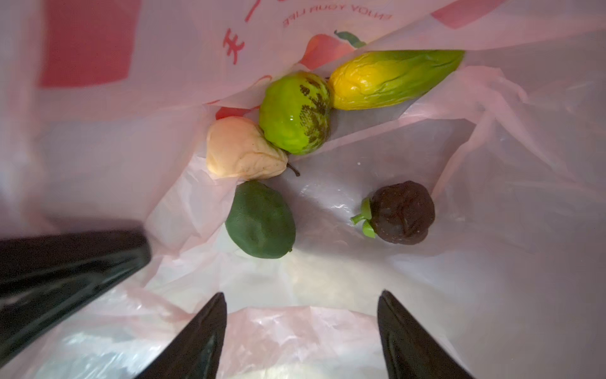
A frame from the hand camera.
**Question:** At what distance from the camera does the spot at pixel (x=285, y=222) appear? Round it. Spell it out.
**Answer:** Twenty-one centimetres.

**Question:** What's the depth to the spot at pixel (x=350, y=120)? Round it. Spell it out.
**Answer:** Twenty-five centimetres.

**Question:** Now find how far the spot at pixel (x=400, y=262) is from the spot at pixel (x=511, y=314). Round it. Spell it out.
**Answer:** Eleven centimetres.

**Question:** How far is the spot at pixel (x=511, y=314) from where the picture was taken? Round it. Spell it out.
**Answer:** Twenty-one centimetres.

